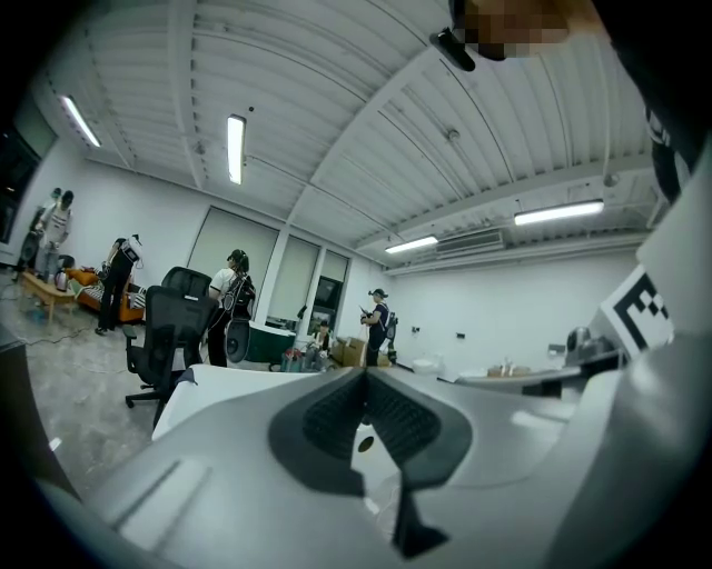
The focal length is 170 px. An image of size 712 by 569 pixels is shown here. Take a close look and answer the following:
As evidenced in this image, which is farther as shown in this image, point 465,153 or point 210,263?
point 210,263

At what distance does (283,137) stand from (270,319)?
309.2cm

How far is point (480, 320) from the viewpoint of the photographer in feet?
8.959

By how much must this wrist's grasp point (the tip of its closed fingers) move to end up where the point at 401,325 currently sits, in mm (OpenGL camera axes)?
(1058, -1000, -4058)

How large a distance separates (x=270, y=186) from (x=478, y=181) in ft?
9.943

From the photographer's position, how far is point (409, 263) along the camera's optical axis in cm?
421.7

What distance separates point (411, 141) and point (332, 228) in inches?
96.14

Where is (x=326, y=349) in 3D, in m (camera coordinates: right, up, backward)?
(-0.568, -1.128, -2.746)

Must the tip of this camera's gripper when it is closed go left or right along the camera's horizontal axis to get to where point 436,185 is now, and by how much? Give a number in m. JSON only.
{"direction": "right", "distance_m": 0.987}

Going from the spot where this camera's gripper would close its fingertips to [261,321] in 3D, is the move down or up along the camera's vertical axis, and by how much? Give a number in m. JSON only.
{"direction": "down", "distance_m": 0.672}

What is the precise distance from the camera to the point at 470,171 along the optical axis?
1.511 meters

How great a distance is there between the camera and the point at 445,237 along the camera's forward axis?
280.1 centimetres

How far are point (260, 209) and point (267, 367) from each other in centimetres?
282.2

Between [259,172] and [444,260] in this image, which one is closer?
[259,172]

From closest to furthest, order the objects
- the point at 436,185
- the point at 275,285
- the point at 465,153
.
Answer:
1. the point at 465,153
2. the point at 436,185
3. the point at 275,285

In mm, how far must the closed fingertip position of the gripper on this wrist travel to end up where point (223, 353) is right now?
2018

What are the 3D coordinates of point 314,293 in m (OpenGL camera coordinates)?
(-0.999, -0.216, -3.622)

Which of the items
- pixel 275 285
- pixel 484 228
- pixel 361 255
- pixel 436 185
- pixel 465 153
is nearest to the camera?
pixel 465 153

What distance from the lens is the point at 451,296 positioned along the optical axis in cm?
333.5

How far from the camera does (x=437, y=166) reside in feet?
5.107

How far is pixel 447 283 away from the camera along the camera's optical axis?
3468 millimetres

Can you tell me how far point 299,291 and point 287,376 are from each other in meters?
2.613

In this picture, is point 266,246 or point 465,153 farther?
point 266,246

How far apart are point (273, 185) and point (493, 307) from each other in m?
4.382

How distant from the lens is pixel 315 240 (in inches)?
144.69

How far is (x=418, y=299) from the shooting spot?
155.98 inches

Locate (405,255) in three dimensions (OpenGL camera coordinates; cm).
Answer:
(114.1, 72.7, -404.5)
